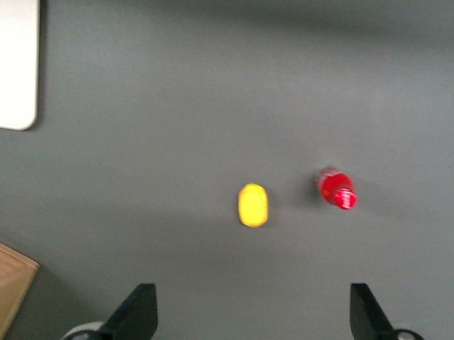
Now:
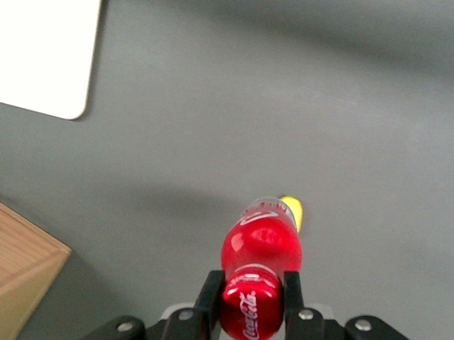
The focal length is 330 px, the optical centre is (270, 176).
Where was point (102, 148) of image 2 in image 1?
[59, 155]
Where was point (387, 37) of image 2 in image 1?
[333, 7]
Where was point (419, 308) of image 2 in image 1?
[408, 289]
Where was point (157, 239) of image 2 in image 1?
[125, 244]
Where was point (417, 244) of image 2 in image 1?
[396, 220]
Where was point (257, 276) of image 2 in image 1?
moved
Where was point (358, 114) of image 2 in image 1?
[315, 90]
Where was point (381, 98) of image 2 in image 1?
[336, 70]
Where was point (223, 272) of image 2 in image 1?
on the gripper
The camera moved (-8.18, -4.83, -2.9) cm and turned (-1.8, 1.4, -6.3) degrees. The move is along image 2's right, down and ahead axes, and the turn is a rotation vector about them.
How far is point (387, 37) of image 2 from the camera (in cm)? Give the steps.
Match in image 1: (333, 7)
Lens distortion: small
Without the rotation = (333, 7) rotated by (1.8, -1.4, 6.3) degrees = (345, 2)
Shift in x = 345 - 387 = -42 px
Pixels from centre = 345 - 270 = 75 px
Depth = (focal length × move right - pixels from centre × move ahead) / shift = (330 × (-8.18) - 75 × (-2.9)) / (-42) = (-2699.4 - (-217.5)) / (-42) = -2481.9 / (-42) = 59.1 cm
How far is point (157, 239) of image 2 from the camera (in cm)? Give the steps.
Match in image 1: (125, 244)
Lens distortion: small
Without the rotation = (125, 244) rotated by (1.8, -1.4, 6.3) degrees = (110, 217)
Shift in x = 110 - 157 = -47 px
Pixels from centre = 110 - 270 = -160 px
Depth = (focal length × move right - pixels from centre × move ahead) / shift = (330 × (-8.18) - (-160) × (-2.9)) / (-47) = (-2699.4 - 464) / (-47) = -3163.4 / (-47) = 67.3 cm
